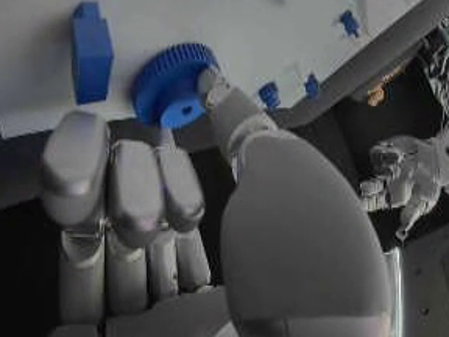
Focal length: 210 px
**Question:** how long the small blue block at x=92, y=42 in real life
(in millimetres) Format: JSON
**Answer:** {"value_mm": 31}

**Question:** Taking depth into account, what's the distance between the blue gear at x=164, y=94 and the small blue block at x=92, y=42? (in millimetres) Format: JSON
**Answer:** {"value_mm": 61}

